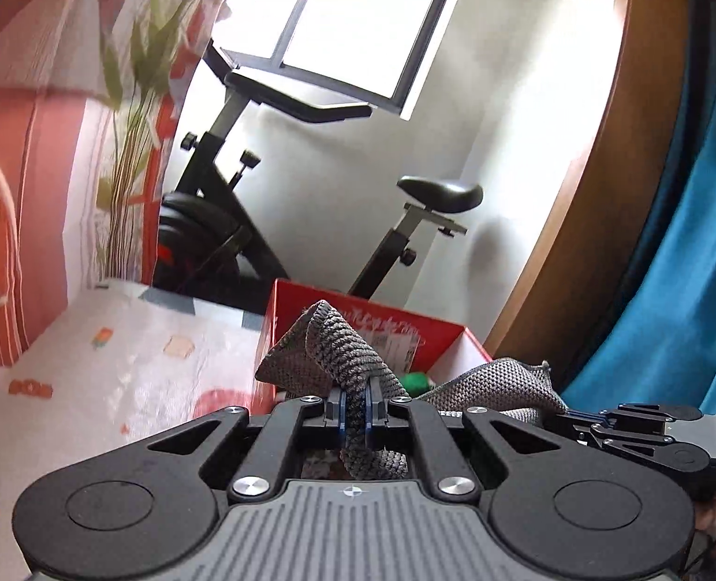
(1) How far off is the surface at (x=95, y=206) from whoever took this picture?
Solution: Around 0.433 m.
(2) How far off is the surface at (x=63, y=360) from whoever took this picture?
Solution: Around 0.316 m.
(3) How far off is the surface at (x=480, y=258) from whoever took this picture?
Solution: Around 1.014 m.
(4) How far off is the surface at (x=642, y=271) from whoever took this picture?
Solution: Around 0.735 m.
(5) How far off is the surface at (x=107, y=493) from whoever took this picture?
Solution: Around 0.046 m.
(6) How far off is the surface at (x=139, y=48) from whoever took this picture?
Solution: Around 0.354 m.
